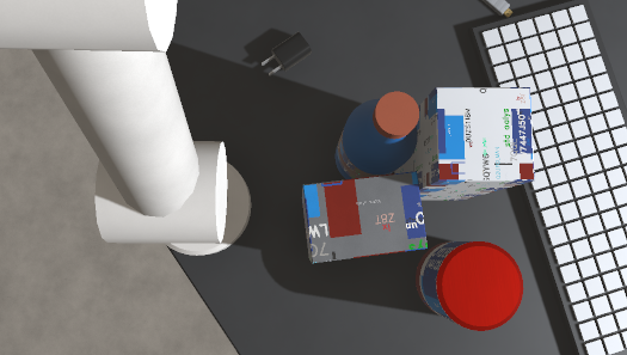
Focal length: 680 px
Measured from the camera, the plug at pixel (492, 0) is 27 inches away.
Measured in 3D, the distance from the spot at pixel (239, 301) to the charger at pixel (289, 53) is 10 inches.
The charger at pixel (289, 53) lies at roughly 26 inches from the camera.
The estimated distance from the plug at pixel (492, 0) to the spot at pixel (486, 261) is 11 inches.
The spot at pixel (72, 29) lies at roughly 10 inches from the camera.
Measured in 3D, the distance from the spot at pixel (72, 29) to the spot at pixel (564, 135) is 21 inches.
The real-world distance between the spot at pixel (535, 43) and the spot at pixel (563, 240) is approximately 8 inches.
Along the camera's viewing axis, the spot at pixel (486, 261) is 22 inches out.
